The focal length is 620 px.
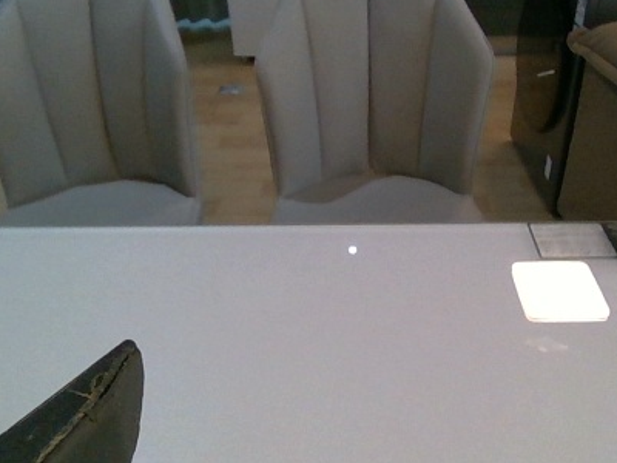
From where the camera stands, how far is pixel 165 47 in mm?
1200

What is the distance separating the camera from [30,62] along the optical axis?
1.26 m

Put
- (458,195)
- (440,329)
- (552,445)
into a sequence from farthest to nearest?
(458,195), (440,329), (552,445)

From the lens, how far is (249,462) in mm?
488

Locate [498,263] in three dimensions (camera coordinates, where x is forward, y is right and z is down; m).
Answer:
(0.707, 0.223, 0.037)

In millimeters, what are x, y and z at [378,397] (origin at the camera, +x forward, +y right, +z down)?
(548, 63, 148)

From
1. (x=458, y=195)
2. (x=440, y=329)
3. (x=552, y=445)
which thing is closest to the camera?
(x=552, y=445)

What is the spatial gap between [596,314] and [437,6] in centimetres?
72.4

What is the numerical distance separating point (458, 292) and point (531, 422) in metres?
0.18

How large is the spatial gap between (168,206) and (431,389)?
3.029ft

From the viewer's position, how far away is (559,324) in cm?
61.7

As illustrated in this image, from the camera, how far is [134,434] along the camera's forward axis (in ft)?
0.32

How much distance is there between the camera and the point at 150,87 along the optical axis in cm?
125.7

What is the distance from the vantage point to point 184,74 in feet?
4.04

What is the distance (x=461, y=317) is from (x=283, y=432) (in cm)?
22.9

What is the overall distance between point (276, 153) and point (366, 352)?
73.9 cm

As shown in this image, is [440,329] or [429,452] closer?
[429,452]

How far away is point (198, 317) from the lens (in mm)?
654

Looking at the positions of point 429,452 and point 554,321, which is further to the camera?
point 554,321

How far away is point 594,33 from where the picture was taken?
1.62 meters

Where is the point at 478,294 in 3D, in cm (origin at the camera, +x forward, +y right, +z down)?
(66.1, 18.6, 6.8)

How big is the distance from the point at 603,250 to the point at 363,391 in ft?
1.17

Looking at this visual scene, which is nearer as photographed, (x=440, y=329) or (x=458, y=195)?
(x=440, y=329)
